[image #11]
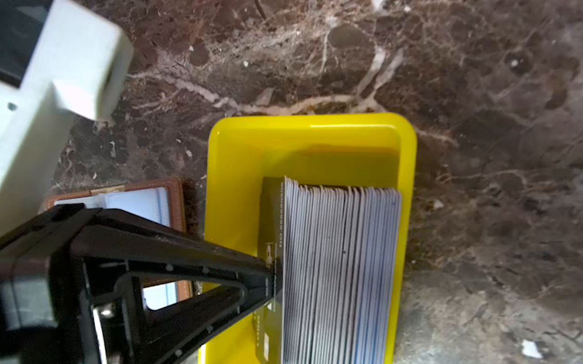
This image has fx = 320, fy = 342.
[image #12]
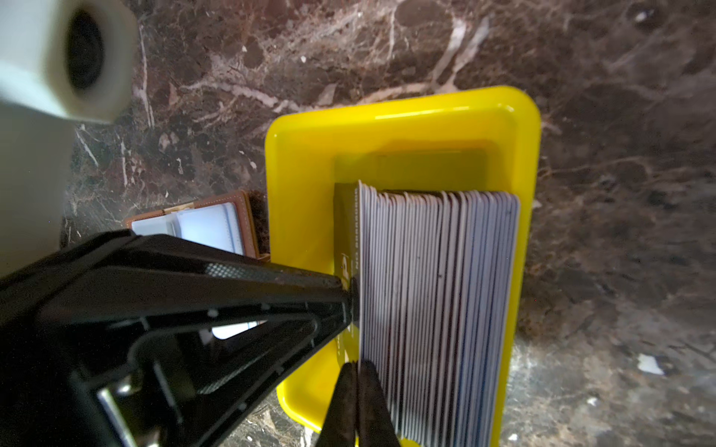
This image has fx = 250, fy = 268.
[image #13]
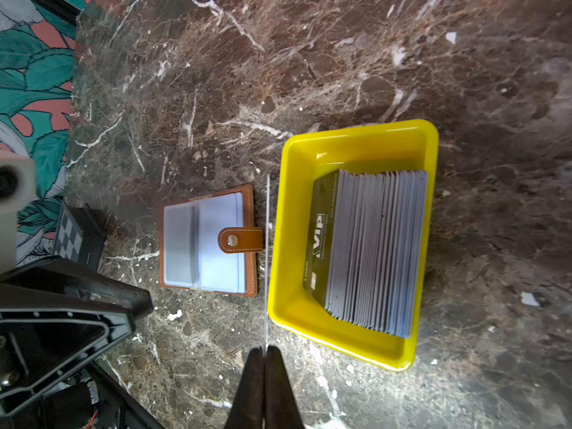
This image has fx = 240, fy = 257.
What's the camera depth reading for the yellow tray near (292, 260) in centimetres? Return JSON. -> {"estimate_cm": 19.4}
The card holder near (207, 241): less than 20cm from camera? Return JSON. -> {"estimate": false}
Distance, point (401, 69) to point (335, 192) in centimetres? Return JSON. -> {"estimate_cm": 10.3}
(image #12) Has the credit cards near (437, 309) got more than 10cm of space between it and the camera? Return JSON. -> {"estimate": false}
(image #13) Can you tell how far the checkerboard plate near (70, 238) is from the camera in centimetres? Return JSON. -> {"estimate_cm": 40.7}
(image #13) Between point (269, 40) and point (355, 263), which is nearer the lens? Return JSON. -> {"estimate": "point (355, 263)"}
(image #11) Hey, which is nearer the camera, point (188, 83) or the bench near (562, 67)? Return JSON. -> {"estimate": "bench near (562, 67)"}
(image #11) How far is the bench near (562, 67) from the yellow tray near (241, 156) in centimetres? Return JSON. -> {"estimate_cm": 14.2}
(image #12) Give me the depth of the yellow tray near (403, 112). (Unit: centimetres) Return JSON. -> {"estimate_cm": 7.9}
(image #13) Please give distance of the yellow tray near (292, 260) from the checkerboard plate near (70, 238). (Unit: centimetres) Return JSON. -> {"estimate_cm": 45.8}
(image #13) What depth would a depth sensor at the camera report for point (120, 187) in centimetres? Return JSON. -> {"estimate_cm": 39.6}
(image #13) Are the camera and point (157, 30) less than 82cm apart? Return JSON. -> {"estimate": true}
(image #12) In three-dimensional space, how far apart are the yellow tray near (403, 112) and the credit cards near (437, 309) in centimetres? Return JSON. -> {"estimate_cm": 5.8}
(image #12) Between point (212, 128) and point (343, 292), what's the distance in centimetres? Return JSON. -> {"estimate_cm": 15.6}
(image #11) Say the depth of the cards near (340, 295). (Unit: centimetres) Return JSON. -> {"estimate_cm": 12.7}
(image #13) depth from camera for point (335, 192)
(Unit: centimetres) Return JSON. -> {"estimate_cm": 16.4}
